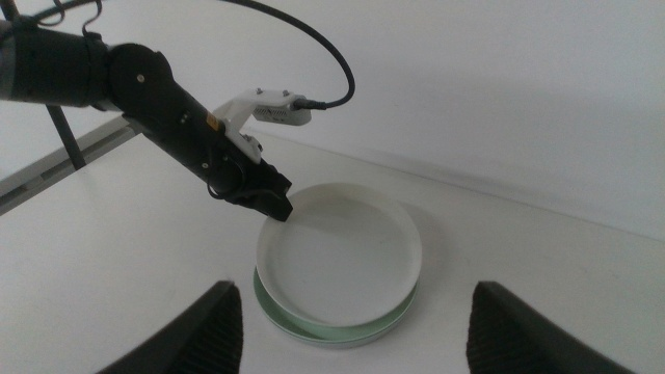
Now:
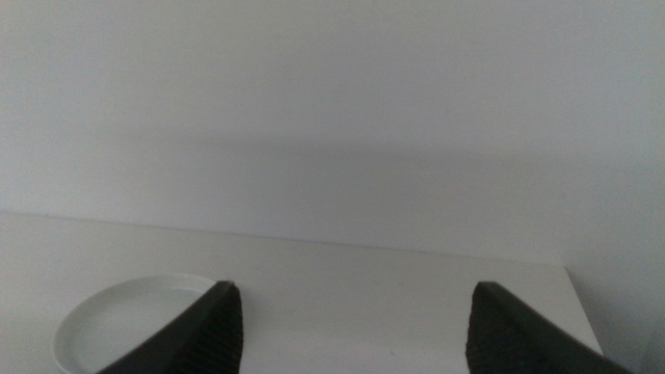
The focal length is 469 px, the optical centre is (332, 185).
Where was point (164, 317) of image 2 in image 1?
[352, 267]
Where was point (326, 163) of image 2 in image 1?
[543, 116]
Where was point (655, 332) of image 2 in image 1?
out of view
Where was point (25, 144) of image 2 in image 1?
[233, 63]
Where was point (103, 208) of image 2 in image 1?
[297, 131]
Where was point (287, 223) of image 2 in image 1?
[481, 174]
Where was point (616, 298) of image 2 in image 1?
out of view
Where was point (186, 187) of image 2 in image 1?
[377, 122]
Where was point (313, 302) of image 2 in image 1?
[505, 279]
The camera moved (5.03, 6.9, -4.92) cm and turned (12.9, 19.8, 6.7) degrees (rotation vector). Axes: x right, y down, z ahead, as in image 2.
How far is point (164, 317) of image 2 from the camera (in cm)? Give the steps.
In image 1: (352, 267)
Lens distortion: small
Corrected for the turn = (352, 267) rotated by (-12.9, -19.8, -6.7) degrees = (198, 397)
Parallax in y = 397 - 317 = 80 px
Pixels from centre = 397 - 185 = 212 px
Depth = (focal length × move down - pixels from centre × move ahead) / parallax = (469 × 6.9 - 212 × (-4.92)) / 80 = (3236.1 - (-1043.04)) / 80 = 4279.14 / 80 = 53.5 cm
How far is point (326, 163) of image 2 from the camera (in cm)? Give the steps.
In image 1: (543, 116)
Lens distortion: small
Corrected for the turn = (543, 116) rotated by (-12.9, -19.8, -6.7) degrees = (364, 211)
Parallax in y = 211 - 163 = 48 px
Pixels from centre = 211 - 185 = 26 px
Depth = (focal length × move down - pixels from centre × move ahead) / parallax = (469 × 6.9 - 26 × (-4.92)) / 48 = (3236.1 - (-127.92)) / 48 = 3364.02 / 48 = 70.1 cm
